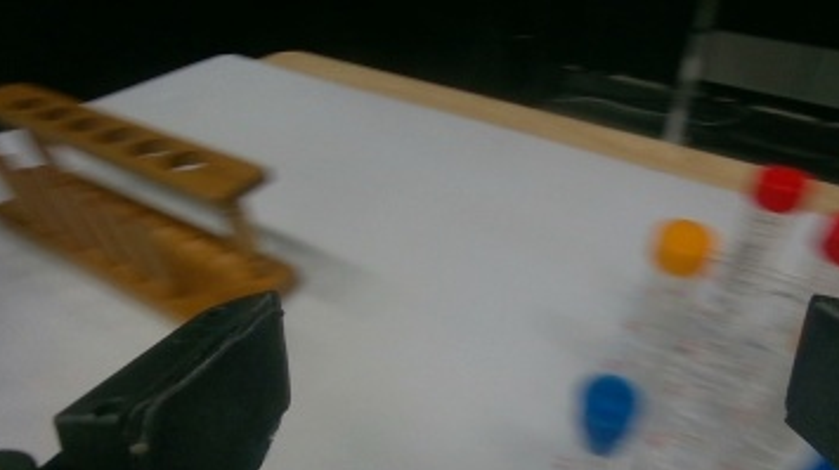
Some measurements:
Input: gripper aperture needed for the blue cap located at (x=608, y=400)? [cm]
Output: 1.3 cm
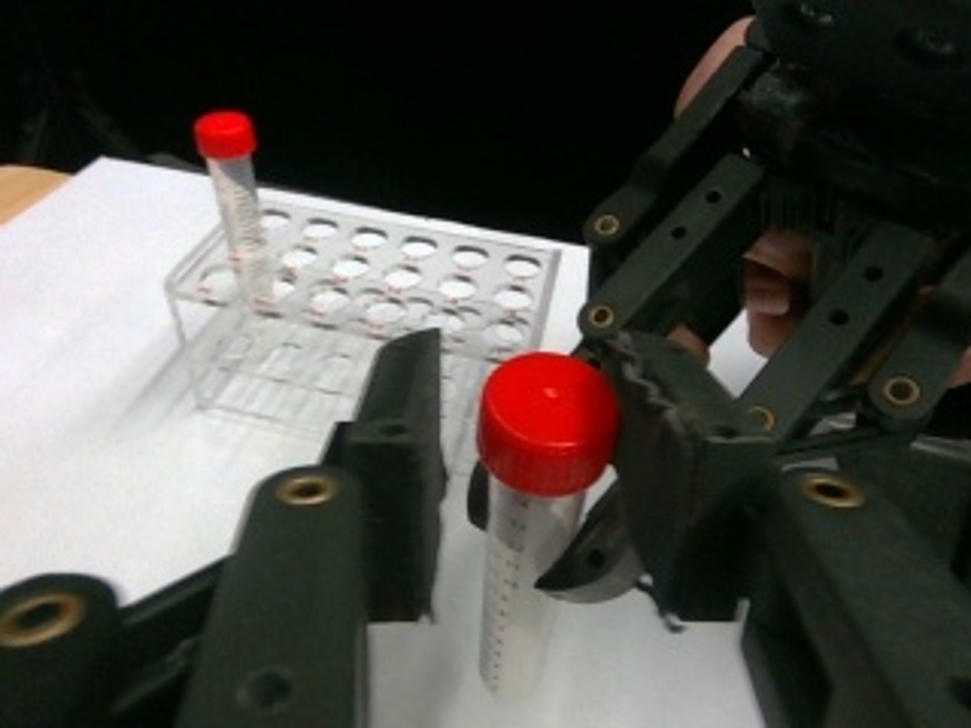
Input: gripper aperture needed for the red cap located at (x=550, y=414)? [cm]
Output: 2.0 cm
